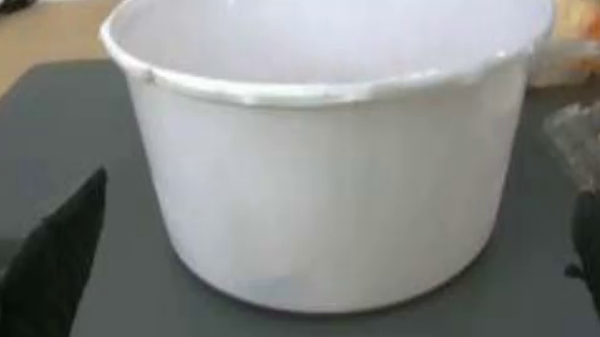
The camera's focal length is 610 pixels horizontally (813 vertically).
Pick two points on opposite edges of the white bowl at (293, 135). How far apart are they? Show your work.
True size ~ 16.9 cm
Edges: (147, 152), (518, 110)
Size in the image = sqrt((518 - 147)**2 + (152 - 110)**2) = 373 px
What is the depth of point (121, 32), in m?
0.340
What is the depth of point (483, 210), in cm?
29.5
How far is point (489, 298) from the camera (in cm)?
29.4
